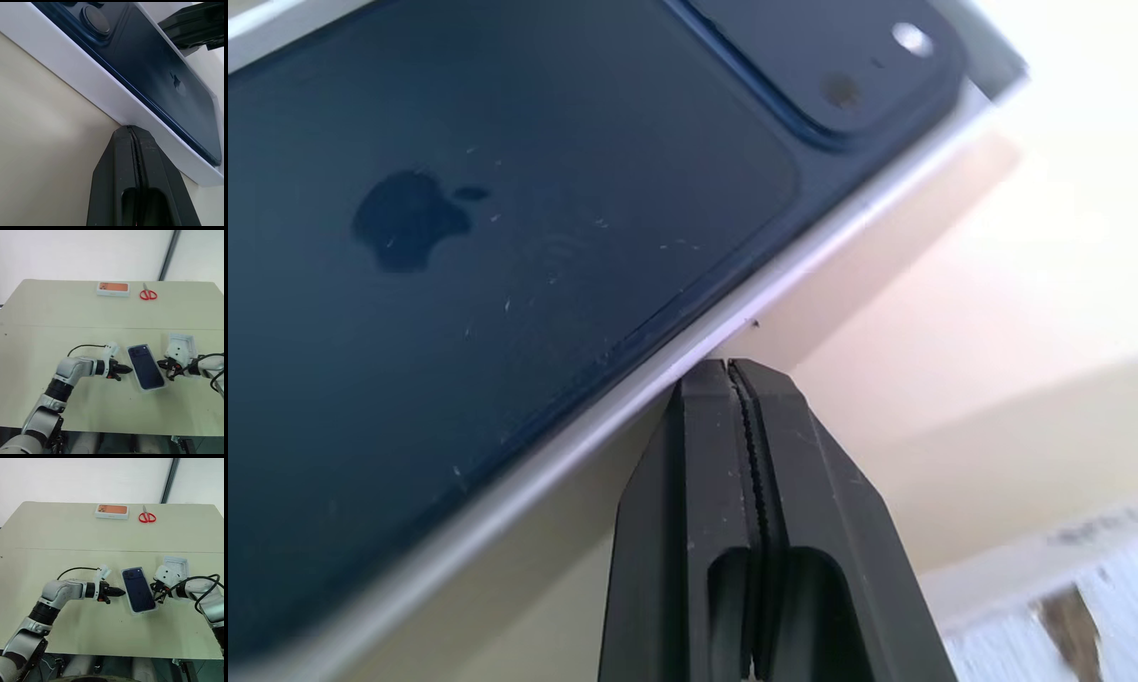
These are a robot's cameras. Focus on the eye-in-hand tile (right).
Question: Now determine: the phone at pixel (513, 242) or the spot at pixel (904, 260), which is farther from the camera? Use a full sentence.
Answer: Looking at the phone at pixel (513, 242) and the spot at pixel (904, 260), the one further back is the spot at pixel (904, 260).

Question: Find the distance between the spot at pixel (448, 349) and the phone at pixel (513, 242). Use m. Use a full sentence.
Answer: The estimated distance from the phone at pixel (513, 242) to the spot at pixel (448, 349) is 0.019m.

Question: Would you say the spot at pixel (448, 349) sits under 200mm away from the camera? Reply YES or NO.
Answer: YES

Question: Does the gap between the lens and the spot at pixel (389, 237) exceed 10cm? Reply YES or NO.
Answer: NO

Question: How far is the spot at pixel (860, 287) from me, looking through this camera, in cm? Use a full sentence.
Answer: In this image, the depth of the spot at pixel (860, 287) is roughly 11.1cm.

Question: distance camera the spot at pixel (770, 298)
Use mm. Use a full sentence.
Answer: In this image, the depth of the spot at pixel (770, 298) is roughly 89mm.

